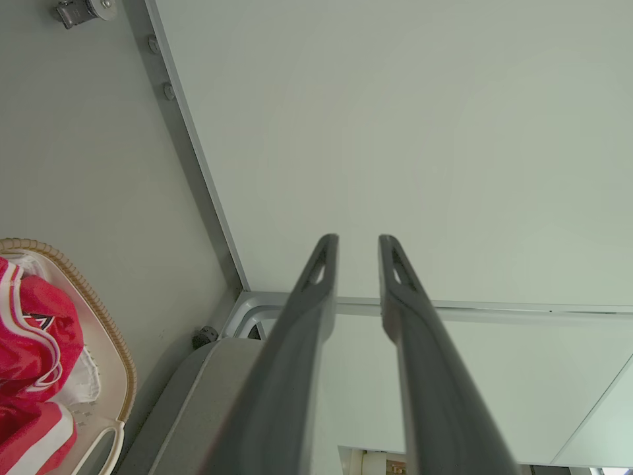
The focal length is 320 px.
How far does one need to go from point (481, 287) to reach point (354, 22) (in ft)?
2.280

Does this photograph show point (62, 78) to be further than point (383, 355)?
No

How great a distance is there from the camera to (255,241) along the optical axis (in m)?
0.909

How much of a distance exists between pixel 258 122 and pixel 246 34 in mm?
164

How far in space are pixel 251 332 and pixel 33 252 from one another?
73.6cm

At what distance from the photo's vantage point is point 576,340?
836mm

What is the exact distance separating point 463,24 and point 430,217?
0.390 m

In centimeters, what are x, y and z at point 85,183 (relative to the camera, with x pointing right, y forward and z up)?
(-40.5, 59.6, 9.4)

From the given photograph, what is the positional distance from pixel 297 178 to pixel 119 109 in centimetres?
38.1

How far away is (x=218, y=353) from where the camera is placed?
757mm

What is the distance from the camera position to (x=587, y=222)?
0.659 m

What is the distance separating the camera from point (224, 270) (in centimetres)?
106.4

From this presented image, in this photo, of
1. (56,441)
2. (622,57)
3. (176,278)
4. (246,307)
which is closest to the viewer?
(56,441)

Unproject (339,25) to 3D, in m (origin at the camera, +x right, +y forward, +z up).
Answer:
(0.044, 0.594, 0.391)

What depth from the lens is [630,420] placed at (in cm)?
96.8

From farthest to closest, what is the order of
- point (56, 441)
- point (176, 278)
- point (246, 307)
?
point (246, 307) > point (176, 278) > point (56, 441)

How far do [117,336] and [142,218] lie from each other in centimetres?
32.7

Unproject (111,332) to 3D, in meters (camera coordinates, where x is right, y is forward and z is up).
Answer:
(-0.285, 0.462, -0.133)

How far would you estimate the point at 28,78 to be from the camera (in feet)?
1.642

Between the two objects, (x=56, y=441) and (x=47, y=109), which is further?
(x=47, y=109)

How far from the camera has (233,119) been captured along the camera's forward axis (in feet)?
2.395

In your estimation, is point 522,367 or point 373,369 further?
point 373,369

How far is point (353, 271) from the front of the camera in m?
0.903
